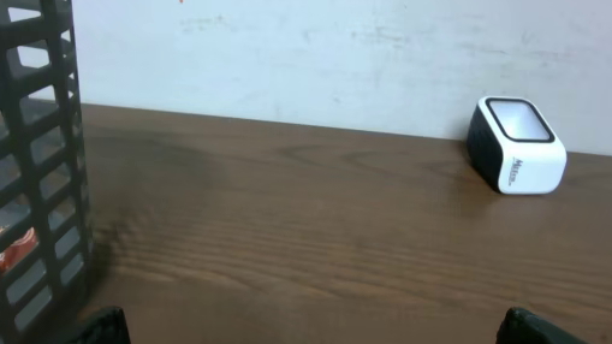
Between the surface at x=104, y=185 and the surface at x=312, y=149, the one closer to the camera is the surface at x=104, y=185.
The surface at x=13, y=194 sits 19.5 centimetres from the camera.
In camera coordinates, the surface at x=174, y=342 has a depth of 27.4 centimetres.
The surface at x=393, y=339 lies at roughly 28.8 centimetres from the camera.
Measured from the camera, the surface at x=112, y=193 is 42.6 centimetres away.
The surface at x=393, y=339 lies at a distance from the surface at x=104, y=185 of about 34.7 centimetres.
